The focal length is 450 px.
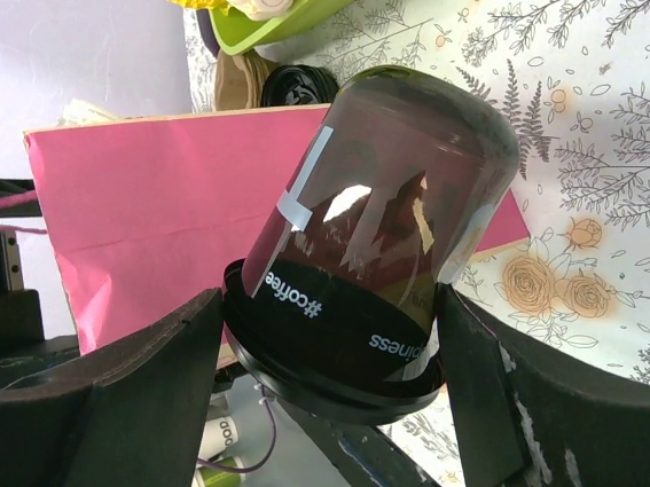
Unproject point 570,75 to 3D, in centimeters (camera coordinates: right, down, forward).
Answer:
(14.3, -9.8, 25.5)

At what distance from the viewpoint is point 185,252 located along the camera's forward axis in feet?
0.625

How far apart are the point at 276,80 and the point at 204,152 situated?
28.5 cm

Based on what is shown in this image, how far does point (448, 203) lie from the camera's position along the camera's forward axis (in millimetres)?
127

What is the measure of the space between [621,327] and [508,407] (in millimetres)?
220

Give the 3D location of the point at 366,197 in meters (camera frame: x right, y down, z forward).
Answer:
(0.012, -0.013, 0.125)

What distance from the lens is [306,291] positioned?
127 millimetres

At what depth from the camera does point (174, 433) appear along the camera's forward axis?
0.103 meters

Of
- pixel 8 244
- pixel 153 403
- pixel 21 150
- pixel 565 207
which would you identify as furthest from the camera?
pixel 21 150

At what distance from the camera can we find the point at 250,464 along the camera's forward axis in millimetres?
998

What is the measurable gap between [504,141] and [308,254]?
0.067 meters

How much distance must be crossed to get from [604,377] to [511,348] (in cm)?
1.8

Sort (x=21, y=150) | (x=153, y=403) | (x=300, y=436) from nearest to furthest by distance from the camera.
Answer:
1. (x=153, y=403)
2. (x=300, y=436)
3. (x=21, y=150)

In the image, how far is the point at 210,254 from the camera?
19.5 centimetres

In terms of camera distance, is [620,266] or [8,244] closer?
[620,266]

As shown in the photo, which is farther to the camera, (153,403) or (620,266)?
(620,266)

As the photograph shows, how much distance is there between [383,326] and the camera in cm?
12.7

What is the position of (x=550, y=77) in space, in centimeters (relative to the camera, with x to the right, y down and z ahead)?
(13.6, -10.0, 26.5)

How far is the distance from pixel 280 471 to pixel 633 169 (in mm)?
794

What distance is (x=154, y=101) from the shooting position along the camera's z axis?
2.832 ft

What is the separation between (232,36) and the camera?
0.478 metres

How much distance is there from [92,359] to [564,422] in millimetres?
85

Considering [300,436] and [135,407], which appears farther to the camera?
[300,436]
